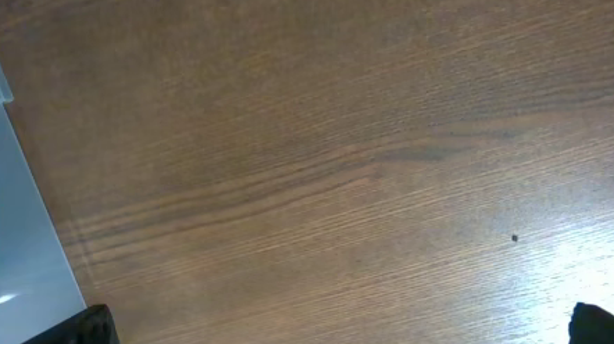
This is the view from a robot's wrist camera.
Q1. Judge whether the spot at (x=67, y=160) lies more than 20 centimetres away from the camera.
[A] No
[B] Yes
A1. B

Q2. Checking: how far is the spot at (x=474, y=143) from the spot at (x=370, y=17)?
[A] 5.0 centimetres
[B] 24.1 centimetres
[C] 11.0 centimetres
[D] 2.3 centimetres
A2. C

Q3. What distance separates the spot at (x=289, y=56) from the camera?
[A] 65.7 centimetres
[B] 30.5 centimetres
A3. B

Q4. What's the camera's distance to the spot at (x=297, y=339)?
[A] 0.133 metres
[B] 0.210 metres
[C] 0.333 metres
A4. C

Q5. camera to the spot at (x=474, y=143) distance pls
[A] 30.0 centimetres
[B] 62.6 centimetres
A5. A

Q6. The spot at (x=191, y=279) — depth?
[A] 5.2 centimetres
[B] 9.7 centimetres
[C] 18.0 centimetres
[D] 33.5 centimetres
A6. D

